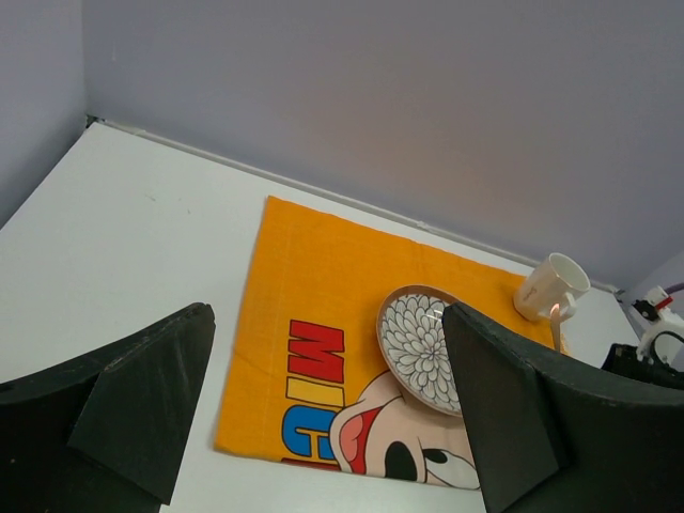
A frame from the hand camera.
Query: Find: distance between gripper tips and the orange printed cloth placemat at pixel (314, 400).
Result: About 363 mm.
